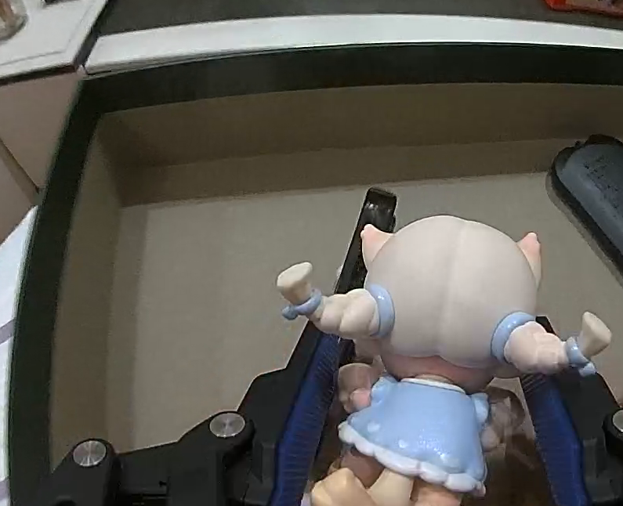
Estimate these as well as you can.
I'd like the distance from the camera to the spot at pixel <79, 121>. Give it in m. 0.157 m
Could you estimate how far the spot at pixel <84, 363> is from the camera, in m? 0.150 m
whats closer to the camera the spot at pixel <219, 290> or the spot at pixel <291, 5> The spot at pixel <219, 290>
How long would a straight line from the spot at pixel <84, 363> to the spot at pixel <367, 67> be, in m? 0.142 m
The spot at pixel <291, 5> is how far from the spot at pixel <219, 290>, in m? 0.712 m
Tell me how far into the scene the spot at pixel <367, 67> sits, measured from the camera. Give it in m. 0.160 m
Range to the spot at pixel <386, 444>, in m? 0.089 m
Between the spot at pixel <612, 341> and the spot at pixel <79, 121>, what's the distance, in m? 0.212 m
